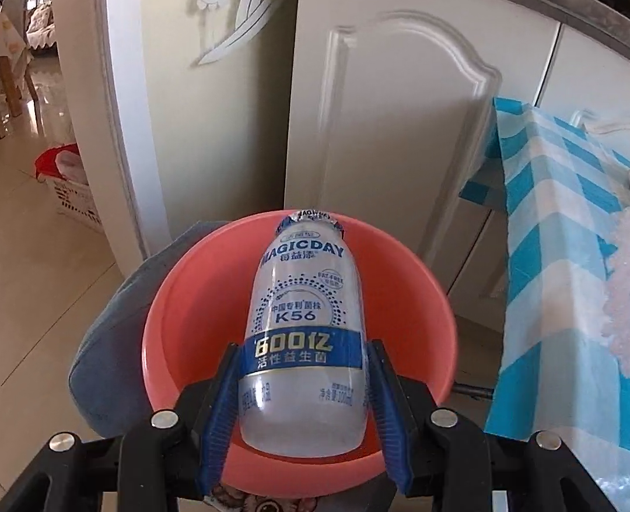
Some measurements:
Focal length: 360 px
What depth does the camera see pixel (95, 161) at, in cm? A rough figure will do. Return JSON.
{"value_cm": 49}

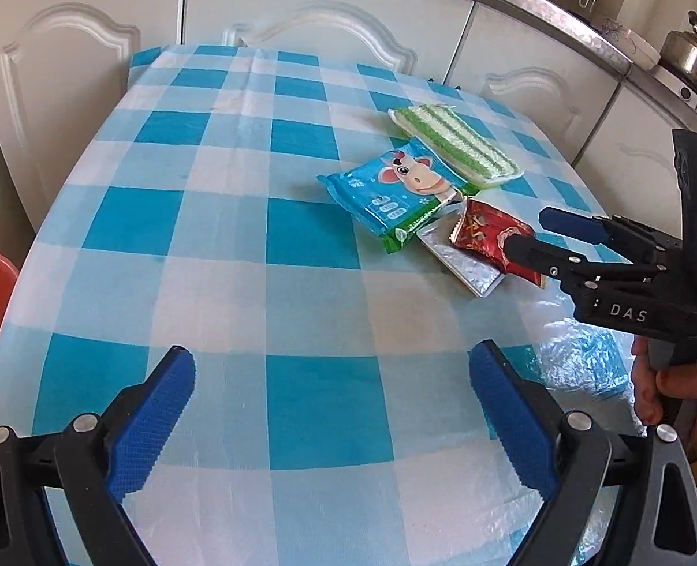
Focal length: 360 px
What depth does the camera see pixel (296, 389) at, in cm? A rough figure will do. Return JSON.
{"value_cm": 16}

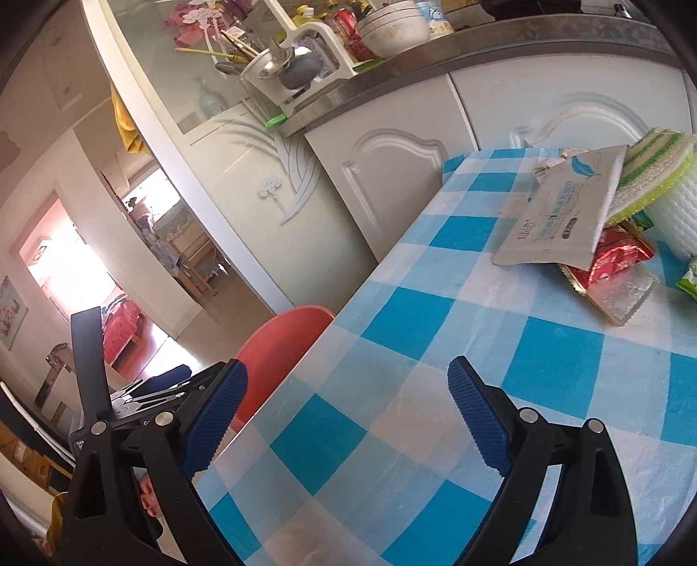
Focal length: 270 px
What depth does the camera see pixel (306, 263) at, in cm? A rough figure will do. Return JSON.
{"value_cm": 76}

